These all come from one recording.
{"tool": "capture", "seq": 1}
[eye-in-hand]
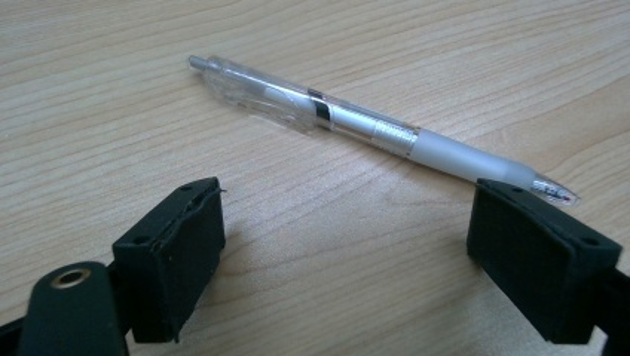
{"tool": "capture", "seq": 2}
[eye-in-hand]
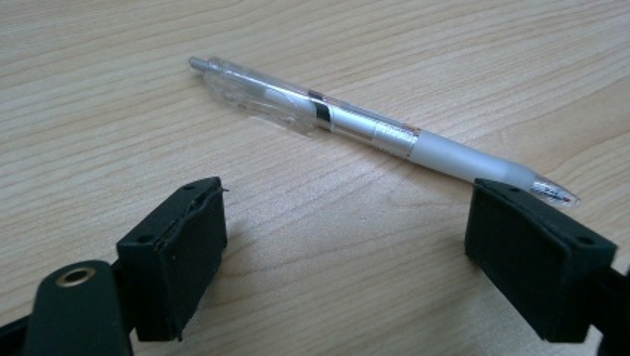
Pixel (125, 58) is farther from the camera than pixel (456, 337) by 2.0 in.
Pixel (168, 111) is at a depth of 5.1 in.
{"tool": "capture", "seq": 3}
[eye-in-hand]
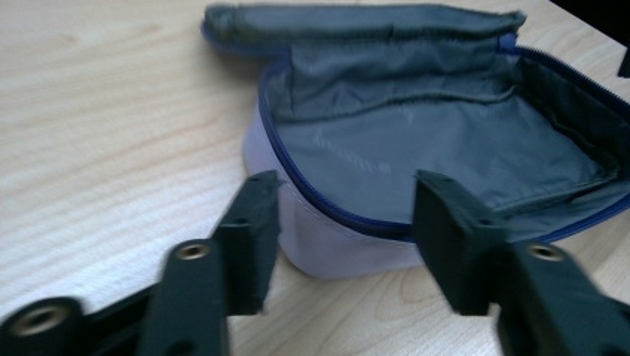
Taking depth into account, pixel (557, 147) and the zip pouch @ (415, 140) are 3.9 in apart.
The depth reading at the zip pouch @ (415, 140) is 7.4 in.
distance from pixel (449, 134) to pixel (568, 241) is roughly 3.5 in
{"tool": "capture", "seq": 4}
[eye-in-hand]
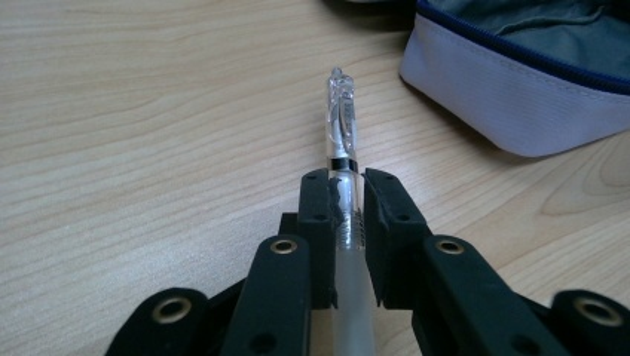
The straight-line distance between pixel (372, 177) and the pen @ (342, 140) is 1.1 in.
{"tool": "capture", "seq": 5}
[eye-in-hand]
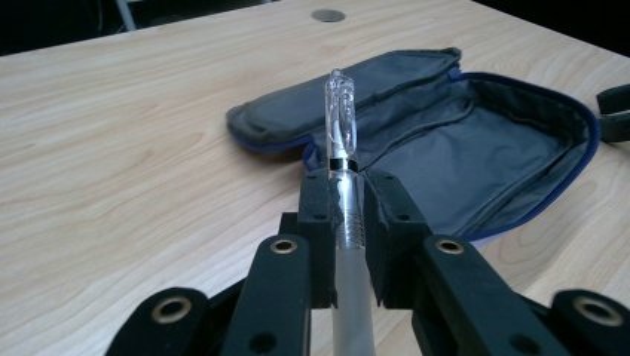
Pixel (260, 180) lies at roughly 9.6 in from the camera.
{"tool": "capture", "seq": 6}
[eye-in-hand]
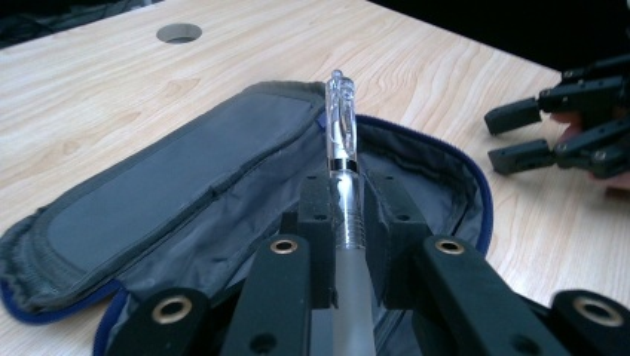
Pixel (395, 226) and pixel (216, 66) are 12.2 in apart.
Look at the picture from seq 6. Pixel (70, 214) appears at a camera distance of 7.5 in.
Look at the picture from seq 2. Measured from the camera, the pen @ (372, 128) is 4.6 in away.
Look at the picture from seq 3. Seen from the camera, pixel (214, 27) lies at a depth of 7.5 in.
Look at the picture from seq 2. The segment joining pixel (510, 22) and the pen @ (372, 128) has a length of 4.1 in.
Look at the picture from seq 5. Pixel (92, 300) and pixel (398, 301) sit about 7.0 in from each other.
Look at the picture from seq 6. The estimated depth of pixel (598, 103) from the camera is 9.1 in.
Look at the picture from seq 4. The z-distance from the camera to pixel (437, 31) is 6.2 in.
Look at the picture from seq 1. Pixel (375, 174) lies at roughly 4.6 in from the camera.
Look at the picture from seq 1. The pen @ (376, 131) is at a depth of 4.6 in.
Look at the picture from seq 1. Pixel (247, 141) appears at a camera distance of 4.8 in.
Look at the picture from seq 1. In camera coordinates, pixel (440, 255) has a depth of 4.1 in.
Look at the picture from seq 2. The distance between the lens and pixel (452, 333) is 3.7 in.
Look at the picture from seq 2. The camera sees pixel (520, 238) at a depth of 2.8 in.
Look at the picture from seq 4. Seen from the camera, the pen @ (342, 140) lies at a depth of 4.7 in.
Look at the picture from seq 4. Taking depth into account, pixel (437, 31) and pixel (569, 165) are 3.8 in apart.
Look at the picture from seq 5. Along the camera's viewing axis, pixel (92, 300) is 7.0 in out.
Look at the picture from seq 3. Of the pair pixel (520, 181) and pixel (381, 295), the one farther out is pixel (520, 181).
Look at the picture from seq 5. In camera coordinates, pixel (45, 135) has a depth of 10.5 in.
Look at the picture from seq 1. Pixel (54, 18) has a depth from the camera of 6.1 in.
